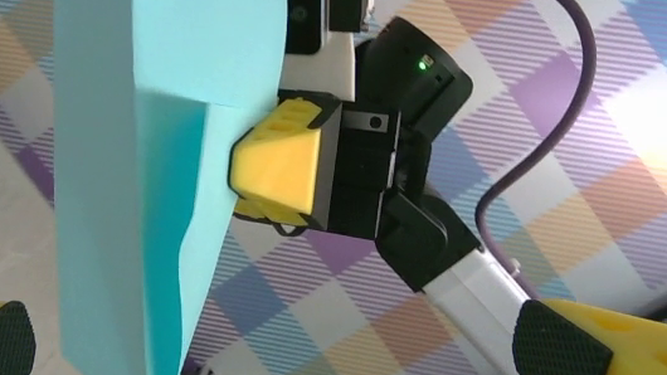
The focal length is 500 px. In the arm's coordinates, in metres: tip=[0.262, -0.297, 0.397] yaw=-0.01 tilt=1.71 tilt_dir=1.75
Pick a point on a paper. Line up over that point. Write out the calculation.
Paper: pixel (144, 259)
Where the gripper would land: below the picture
Offset right in the picture ≈ -0.015 m
Offset up in the picture ≈ 0.045 m
Picture right, in the arm's axes = (cos(yaw), sin(yaw)) = (cos(-0.01), sin(-0.01)) = (1.000, -0.010)
Picture up, in the arm's axes = (-sin(yaw), cos(yaw)) = (0.010, 1.000)
Move = offset right × picture right + offset up × picture up = -0.015 × (1.000, -0.010) + 0.045 × (0.010, 1.000) = (-0.015, 0.045) m
Target = tip + move = (0.262, -0.297) + (-0.015, 0.045) = (0.247, -0.252) m
Distance to move = √((-0.015)² + 0.045²) = 0.047 m
Already lined up (within 0.02 m)? 0.047 ≥ 0.02, so no
